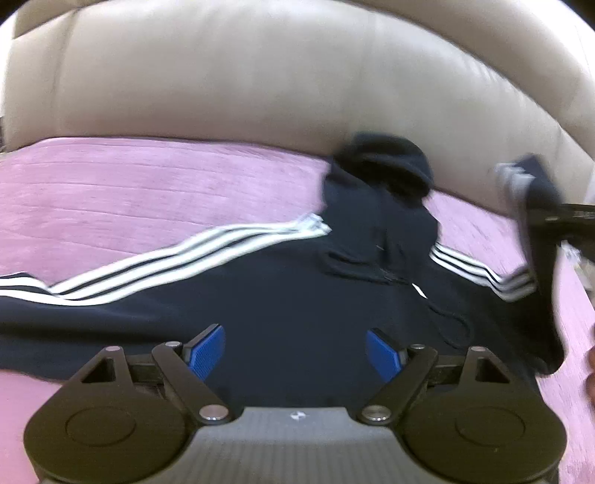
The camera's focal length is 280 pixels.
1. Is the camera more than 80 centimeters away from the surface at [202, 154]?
nope
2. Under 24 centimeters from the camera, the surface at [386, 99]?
nope
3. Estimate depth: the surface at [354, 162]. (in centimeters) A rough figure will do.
48 centimeters
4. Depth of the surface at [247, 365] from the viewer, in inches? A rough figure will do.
9 inches
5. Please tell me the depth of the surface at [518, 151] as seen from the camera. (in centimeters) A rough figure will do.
51 centimeters
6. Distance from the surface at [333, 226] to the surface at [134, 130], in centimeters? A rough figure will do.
46 centimeters
